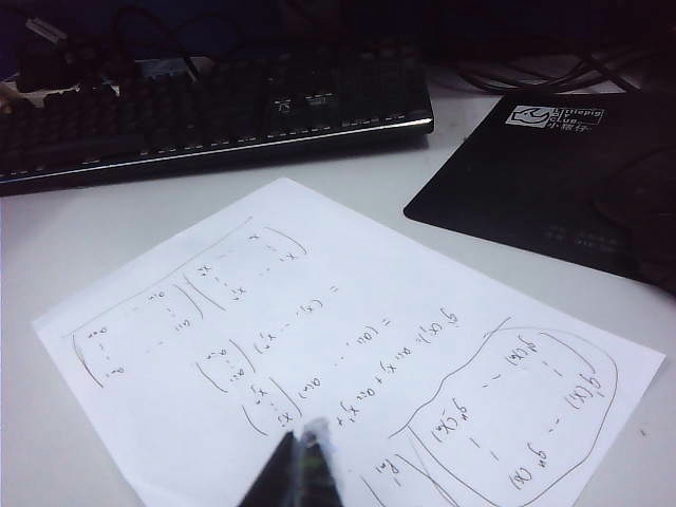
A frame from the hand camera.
Looking down the gripper's axis, how far ahead of the tips is the paper at pixel (287, 312) in cm? Format: JSON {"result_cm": 15.8}
How far left or right of the fingertips is the paper at pixel (287, 312) in cm? Format: JSON Use signs: + is right. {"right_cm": -2.7}
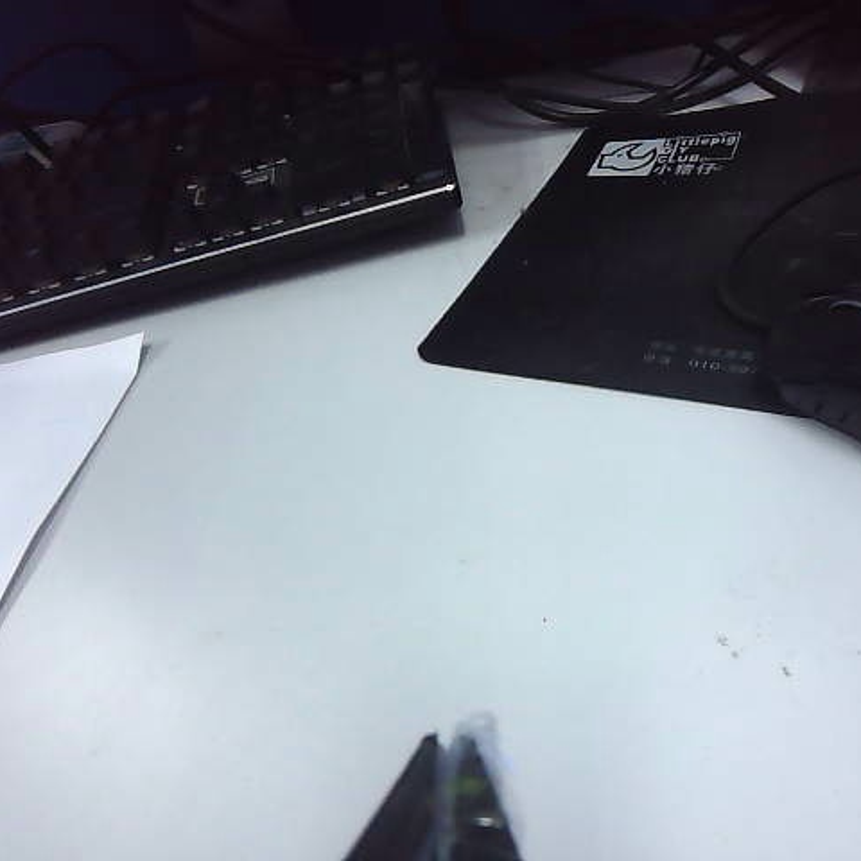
Looking down the gripper's axis, how far ahead of the tips is the paper at pixel (24, 422) in cm? Format: JSON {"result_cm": 23.4}
How far left or right of the fingertips is the paper at pixel (24, 422) in cm? Format: JSON Positive means right. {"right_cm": -20.9}
